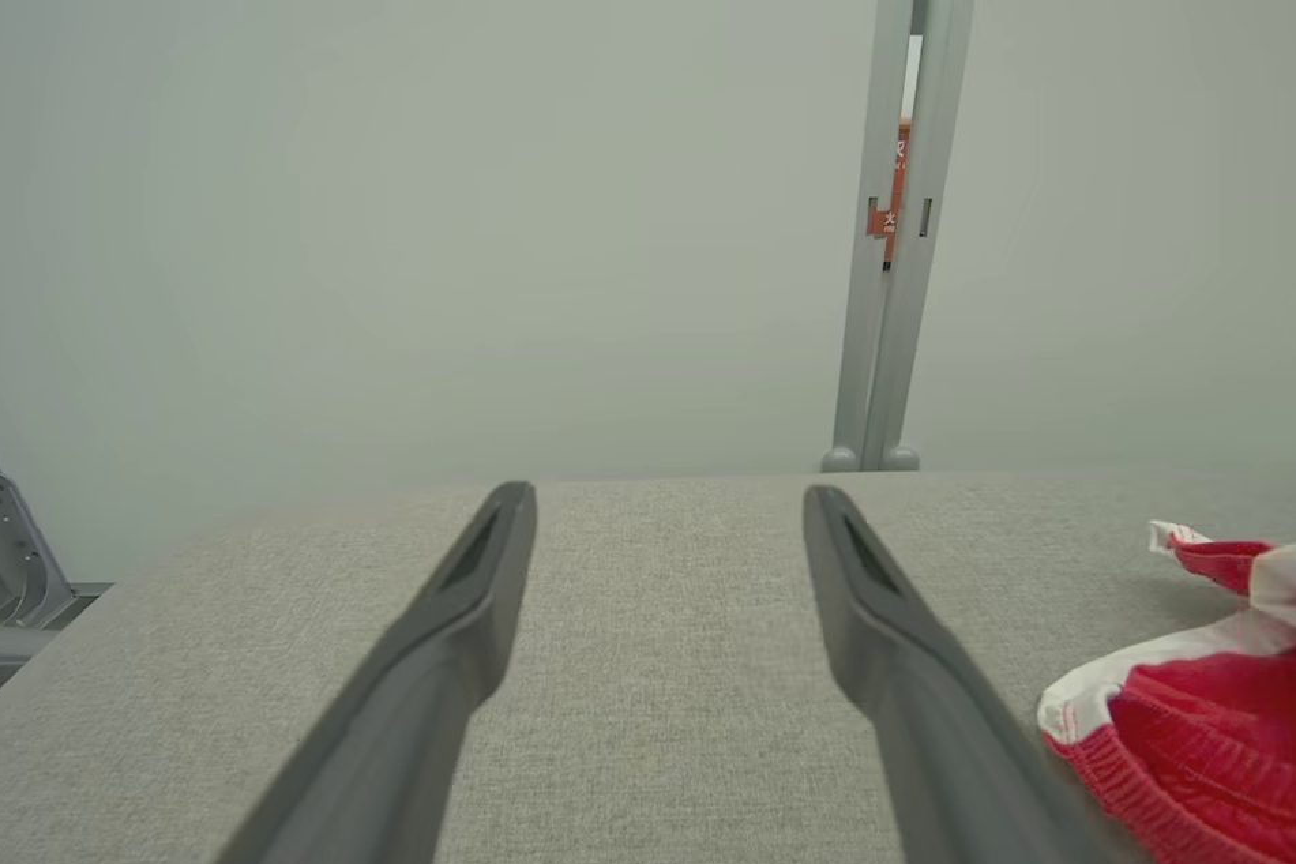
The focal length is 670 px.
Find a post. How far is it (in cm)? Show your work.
Pixel: (863, 353)
Edge pixels: (856, 231), (936, 240)
Span in pixels = √((936 - 856)² + (240 - 231)²) = 81 px
Actual span ≈ 7.8 cm
Distance = focal length · actual span / span in pixels = 670 · 7.8 / 81 = 64.5 cm
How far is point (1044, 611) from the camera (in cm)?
29.6
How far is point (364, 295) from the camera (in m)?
0.67
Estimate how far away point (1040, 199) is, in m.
0.62
